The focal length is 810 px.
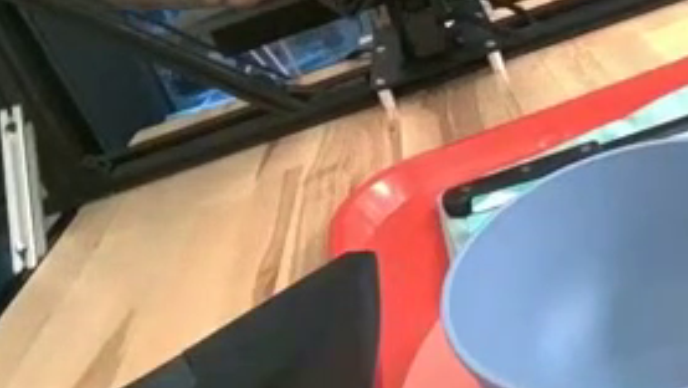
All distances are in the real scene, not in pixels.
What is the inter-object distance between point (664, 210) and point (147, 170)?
0.557 metres

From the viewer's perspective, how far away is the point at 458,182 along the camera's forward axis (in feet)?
1.801

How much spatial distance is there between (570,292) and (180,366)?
0.979 ft

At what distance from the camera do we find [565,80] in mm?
639

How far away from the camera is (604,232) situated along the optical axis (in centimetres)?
35.9

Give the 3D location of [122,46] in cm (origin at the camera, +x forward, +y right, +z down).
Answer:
(74.3, -18.6, -12.9)

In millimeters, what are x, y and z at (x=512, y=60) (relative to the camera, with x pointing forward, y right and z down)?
(727, 155, -122)

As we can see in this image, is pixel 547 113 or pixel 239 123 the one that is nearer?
pixel 547 113

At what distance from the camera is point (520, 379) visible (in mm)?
306

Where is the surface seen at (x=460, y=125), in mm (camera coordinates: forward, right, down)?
(641, 94, -55)

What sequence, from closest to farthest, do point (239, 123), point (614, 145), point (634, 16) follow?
point (614, 145) < point (634, 16) < point (239, 123)

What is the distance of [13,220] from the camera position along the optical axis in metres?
0.741

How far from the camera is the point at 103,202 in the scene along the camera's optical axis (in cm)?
79.9

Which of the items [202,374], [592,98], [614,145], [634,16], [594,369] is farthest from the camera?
[634,16]

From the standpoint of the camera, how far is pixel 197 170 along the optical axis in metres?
0.780

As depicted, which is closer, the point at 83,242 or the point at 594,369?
the point at 594,369

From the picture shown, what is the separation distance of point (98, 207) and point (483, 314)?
0.550 meters

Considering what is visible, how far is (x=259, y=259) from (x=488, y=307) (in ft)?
0.897

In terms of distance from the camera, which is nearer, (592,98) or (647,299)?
(647,299)

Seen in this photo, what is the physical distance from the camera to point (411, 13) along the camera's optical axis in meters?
0.730

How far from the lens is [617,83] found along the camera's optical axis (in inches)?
21.56

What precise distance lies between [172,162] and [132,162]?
0.187ft

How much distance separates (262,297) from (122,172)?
337 millimetres
